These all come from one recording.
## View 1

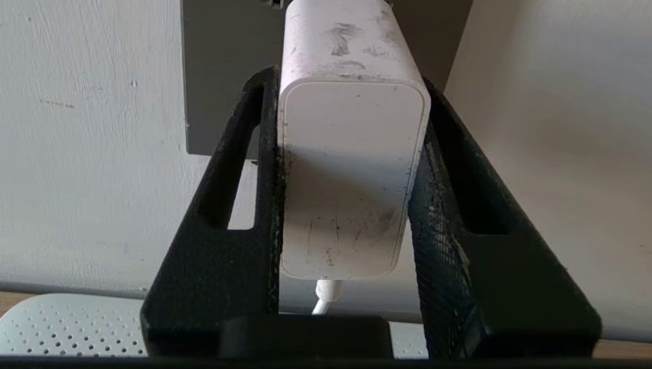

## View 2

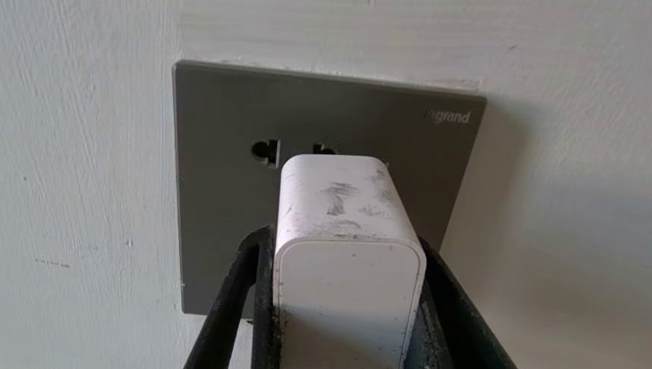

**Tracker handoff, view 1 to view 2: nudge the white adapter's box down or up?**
down

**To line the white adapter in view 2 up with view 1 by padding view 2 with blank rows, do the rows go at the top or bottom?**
bottom

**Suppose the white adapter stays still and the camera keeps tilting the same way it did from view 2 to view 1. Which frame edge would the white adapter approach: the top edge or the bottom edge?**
the top edge

